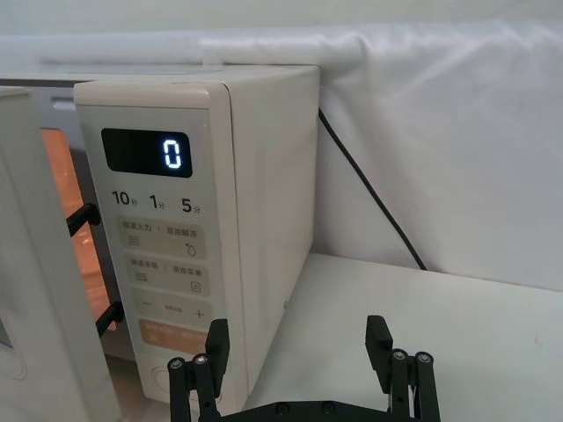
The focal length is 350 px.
**How much distance separates the camera from the button at (158,379)? (in centimeters) No need to be exact. Reply in plain English.**
The distance from the camera to the button at (158,379) is 26 centimetres.

**Tell me the distance from the camera to the orange-red key at (176,334). (in centimeters) No need to be exact. Reply in plain English.**
The scene depth at the orange-red key at (176,334) is 23 centimetres.

**For this image, is pixel (112,121) less than 7.6 centimetres away from the camera?**
No

